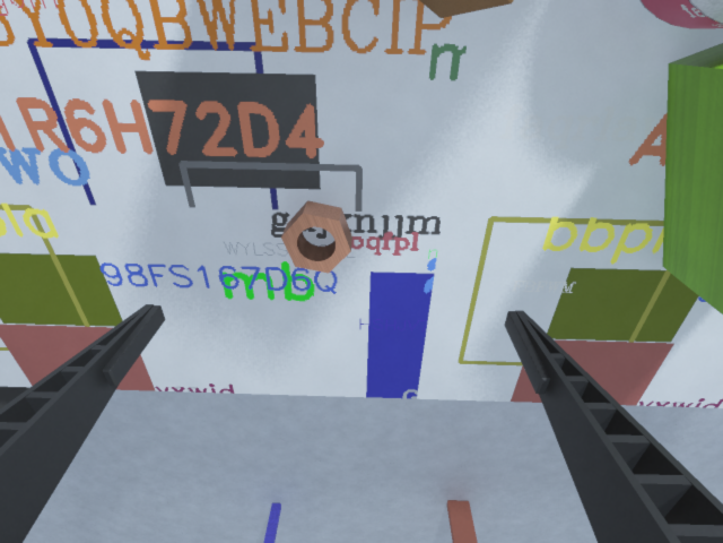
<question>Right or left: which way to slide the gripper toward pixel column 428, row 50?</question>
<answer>right</answer>
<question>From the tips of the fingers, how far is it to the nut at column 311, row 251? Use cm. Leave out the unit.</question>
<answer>9.6</answer>
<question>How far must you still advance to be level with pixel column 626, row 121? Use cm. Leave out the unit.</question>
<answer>9.7</answer>
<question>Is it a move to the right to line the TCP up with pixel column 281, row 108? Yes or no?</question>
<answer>no</answer>
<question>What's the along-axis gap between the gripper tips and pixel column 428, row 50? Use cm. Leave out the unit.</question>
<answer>9.7</answer>
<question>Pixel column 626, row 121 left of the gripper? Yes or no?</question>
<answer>no</answer>
